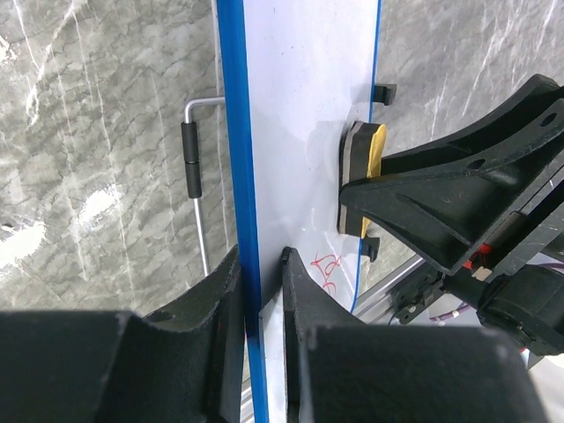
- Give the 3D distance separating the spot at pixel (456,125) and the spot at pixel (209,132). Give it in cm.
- roughly 27.3 centimetres
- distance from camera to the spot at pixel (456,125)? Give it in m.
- roughly 0.371 metres
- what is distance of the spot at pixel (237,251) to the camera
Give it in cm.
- roughly 13.4 centimetres
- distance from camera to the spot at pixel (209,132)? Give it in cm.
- roughly 24.8 centimetres
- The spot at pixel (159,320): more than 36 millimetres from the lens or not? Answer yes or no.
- yes
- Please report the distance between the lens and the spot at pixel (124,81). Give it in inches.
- roughly 8.3 inches
